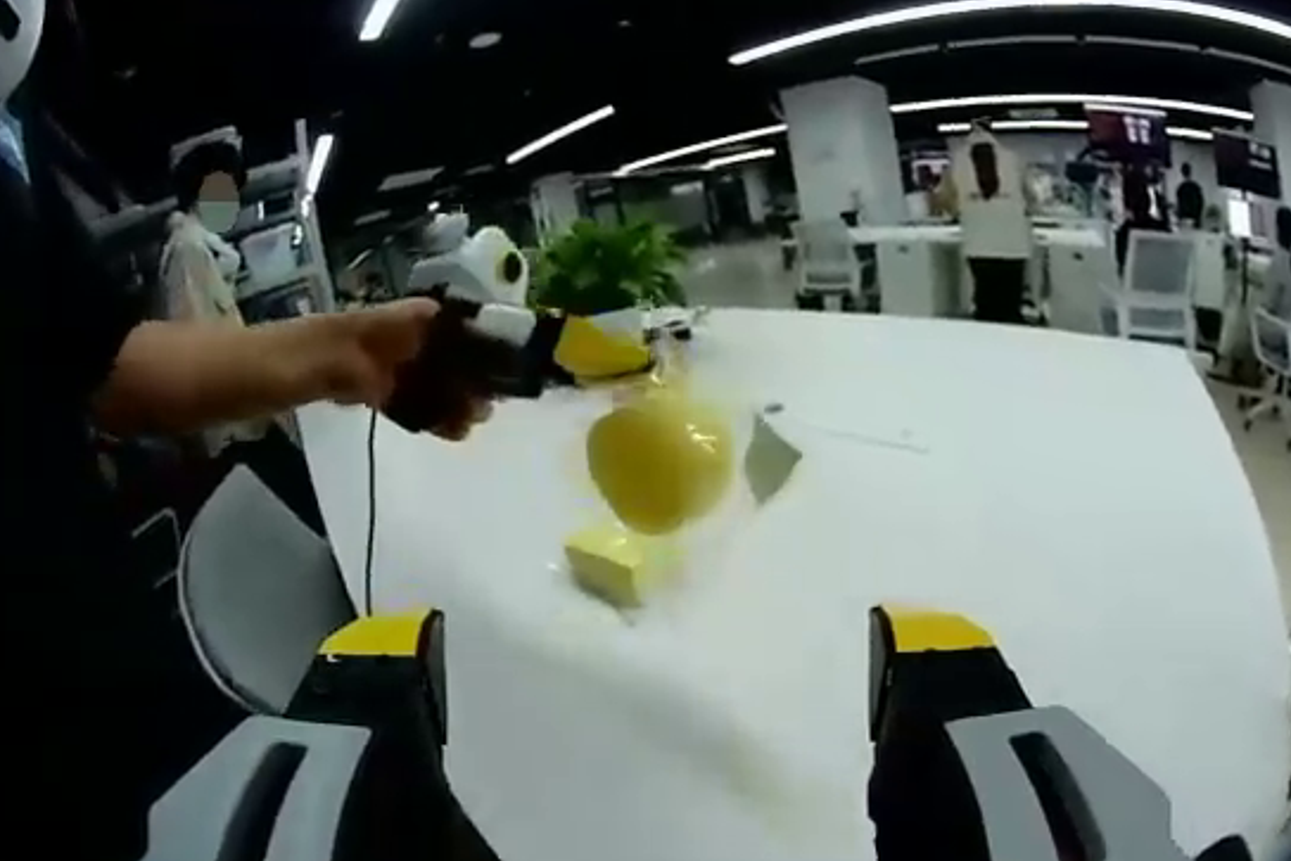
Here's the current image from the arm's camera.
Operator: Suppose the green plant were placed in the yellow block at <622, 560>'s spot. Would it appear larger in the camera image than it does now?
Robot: yes
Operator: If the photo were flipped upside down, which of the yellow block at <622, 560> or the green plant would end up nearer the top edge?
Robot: the yellow block
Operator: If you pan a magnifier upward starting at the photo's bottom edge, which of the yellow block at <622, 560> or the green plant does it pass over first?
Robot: the yellow block
